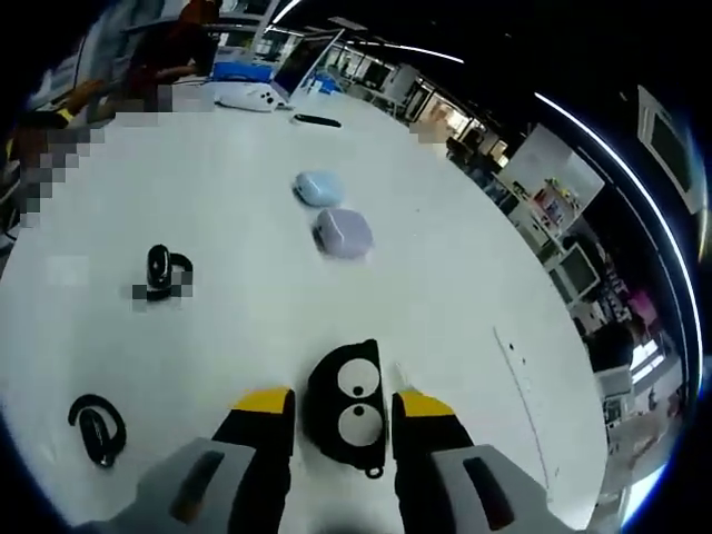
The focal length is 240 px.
Prompt: Estimate the camera's range to the earbud case at (x=346, y=406). Tell me briefly.
Response: The earbud case at (x=346, y=406) sits about 100mm away.

Prompt: What is the Euclidean distance between the white table at (x=223, y=334) and the earbud case at (x=346, y=406)? Tell me briefly.
Response: Best guess: 84mm.

Prompt: Need depth of the white table at (x=223, y=334) from the camera. Tell me briefly.
Response: That's 127mm.

Prompt: Work out which of the point at (x=298, y=315) and the point at (x=346, y=217) is closer to the camera. Tell me briefly.
Response: The point at (x=298, y=315) sits closer.

Prompt: How far does the point at (x=444, y=297) lie from the point of view of this shot? Tell me briefly.
Response: I'd estimate 236mm.

Prompt: I want the one farther from the camera, the point at (x=209, y=278) or the point at (x=402, y=409). Tell me briefly.
Response: I think the point at (x=209, y=278).

Prompt: Depth reading at the point at (x=348, y=316)? Tell me briefly.
Response: It's 173mm away.

